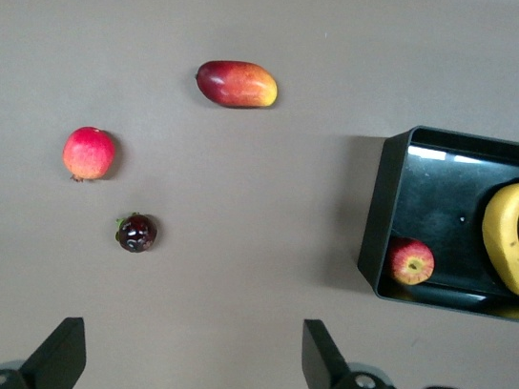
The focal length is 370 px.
To line the gripper up with the red-and-yellow mango-shaped fruit located at (231, 84), it should move 3 cm right and 19 cm up.
Counting only the direction the gripper points, the red-and-yellow mango-shaped fruit located at (231, 84) is ahead of the jaw tips by 38 cm.
In its own frame, the gripper should go toward the red fruit located at (90, 147) by 17 cm left and 10 cm up.
The distance separating the small dark fruit located at (135, 235) from the fingertips is 42 cm.
Looking down the gripper's axis, the fingertips are behind the red fruit located at (90, 147) by 38 cm.
